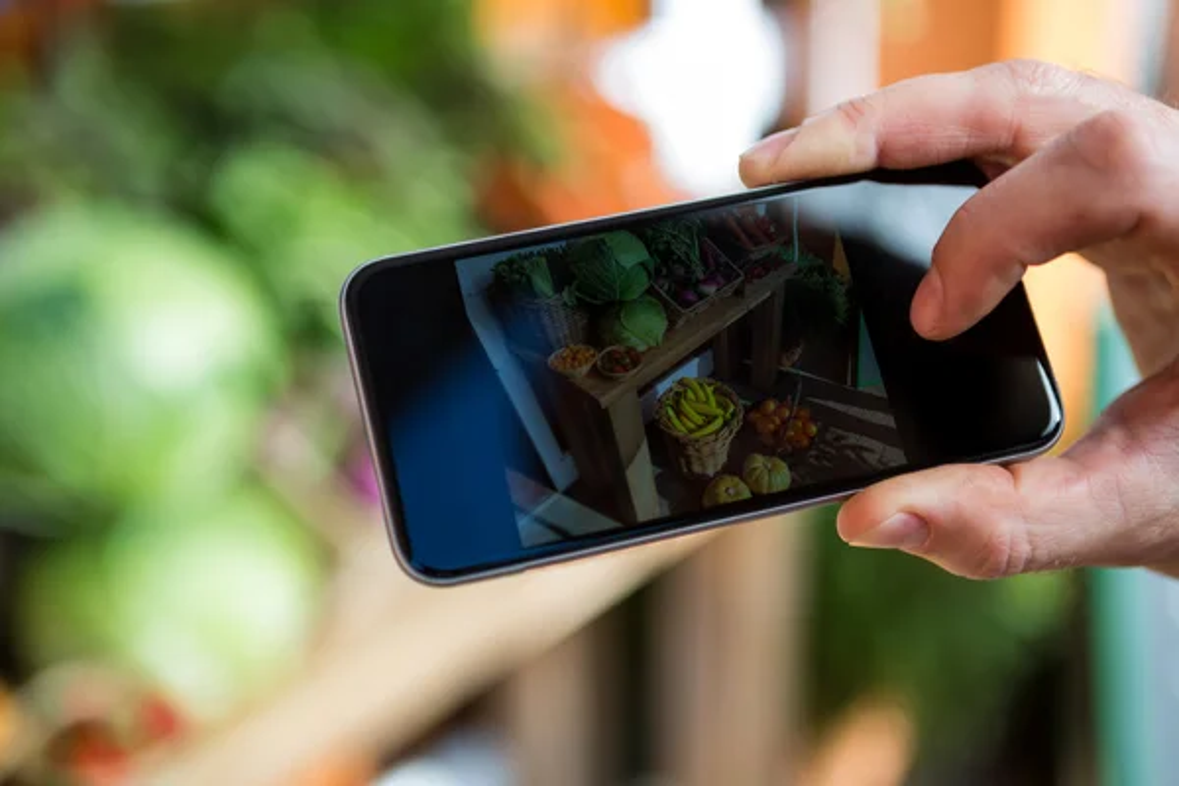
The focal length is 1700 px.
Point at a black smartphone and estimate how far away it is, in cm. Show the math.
Pixel: (676, 370)
Edge pixels: (364, 417), (1030, 317)
Size in pixels = sqrt((1030 - 364)^2 + (417 - 317)^2) = 673 px
True size ≈ 13.7 cm
Depth = focal length * true size / size in pixels = 1700 * 13.7 / 673 = 34.6 cm
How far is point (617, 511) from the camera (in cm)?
34.4
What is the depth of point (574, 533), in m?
0.343
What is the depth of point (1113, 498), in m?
0.341
